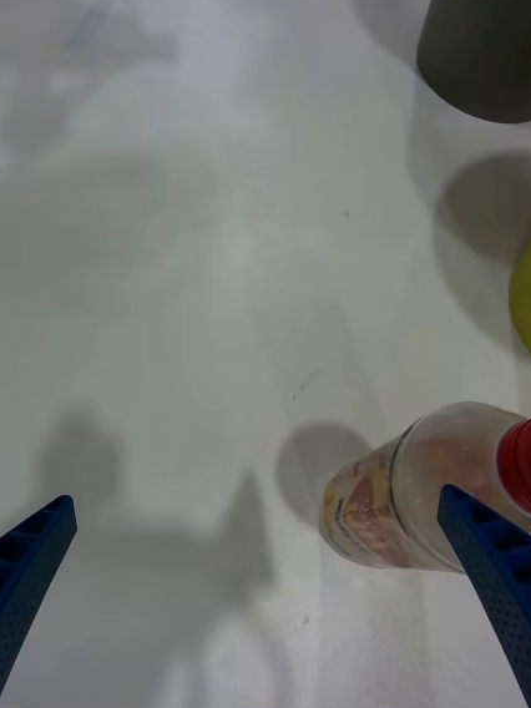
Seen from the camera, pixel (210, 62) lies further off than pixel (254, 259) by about 7.8 cm.
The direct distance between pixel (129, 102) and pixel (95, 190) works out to 10.2 cm.
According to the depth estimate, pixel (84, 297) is 36.2 cm from the camera.
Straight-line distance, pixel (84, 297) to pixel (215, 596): 22.7 cm.
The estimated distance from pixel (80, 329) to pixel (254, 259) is 14.4 cm.
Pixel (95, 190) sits 40.1 cm from the camera.
